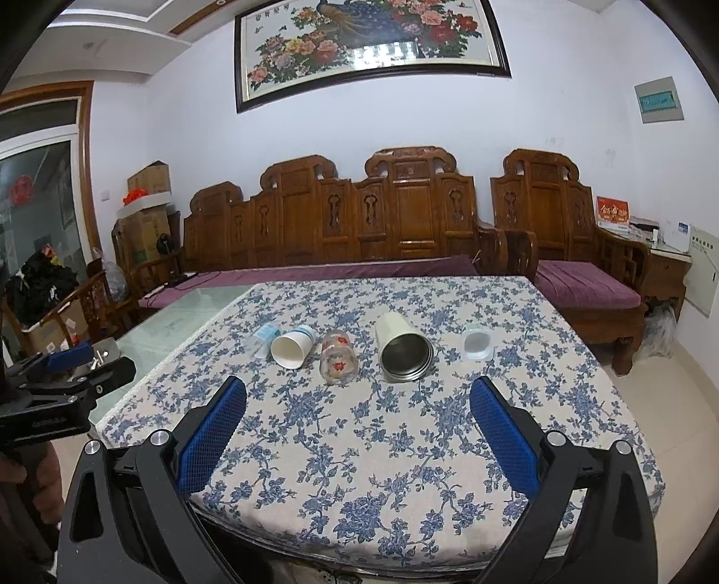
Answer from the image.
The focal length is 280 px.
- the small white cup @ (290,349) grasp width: 0.06 metres
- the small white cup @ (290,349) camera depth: 0.51 metres
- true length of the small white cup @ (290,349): 0.10 metres
